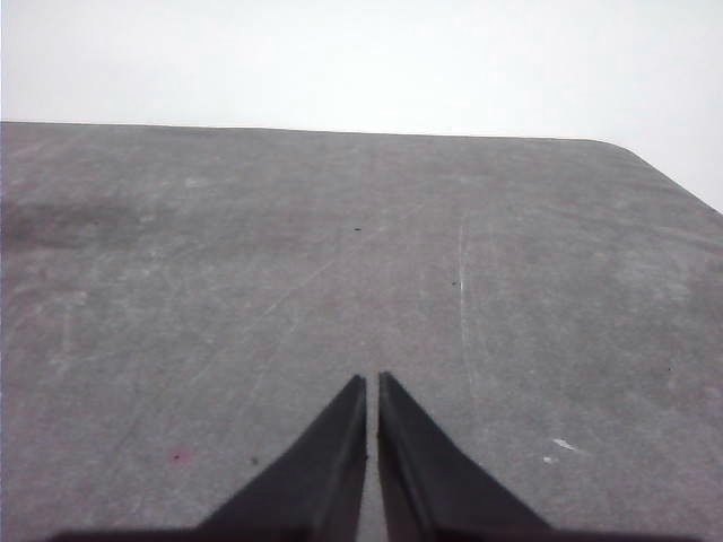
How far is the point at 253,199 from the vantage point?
1.649 ft

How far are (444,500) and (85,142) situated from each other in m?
0.670

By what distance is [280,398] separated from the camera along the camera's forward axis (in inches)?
11.09

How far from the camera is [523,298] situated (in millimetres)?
378

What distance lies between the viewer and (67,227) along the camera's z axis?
0.433 meters

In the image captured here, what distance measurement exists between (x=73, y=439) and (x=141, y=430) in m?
0.031

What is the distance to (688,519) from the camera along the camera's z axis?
23.1cm

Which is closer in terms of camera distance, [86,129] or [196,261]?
[196,261]

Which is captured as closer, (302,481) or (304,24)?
(302,481)

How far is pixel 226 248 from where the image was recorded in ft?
1.367

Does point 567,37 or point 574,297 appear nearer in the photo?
point 574,297

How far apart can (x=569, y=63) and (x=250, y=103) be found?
41.7cm

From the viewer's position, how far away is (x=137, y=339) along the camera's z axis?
317 millimetres

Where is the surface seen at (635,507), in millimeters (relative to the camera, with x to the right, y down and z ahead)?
(121, 109, 236)

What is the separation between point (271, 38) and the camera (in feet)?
2.082

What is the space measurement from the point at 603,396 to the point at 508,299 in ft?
0.329

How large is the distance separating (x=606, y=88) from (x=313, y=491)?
733 mm

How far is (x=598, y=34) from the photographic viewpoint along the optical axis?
25.28 inches

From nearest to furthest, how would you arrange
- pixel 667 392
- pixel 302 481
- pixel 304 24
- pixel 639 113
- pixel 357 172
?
pixel 302 481
pixel 667 392
pixel 357 172
pixel 304 24
pixel 639 113

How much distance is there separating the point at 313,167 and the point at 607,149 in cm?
40.2

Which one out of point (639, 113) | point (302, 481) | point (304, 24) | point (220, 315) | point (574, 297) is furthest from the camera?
point (639, 113)

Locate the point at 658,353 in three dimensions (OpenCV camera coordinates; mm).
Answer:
(185, 54, 331)

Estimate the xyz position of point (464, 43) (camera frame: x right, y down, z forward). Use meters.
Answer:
(0.117, -0.284, 0.644)
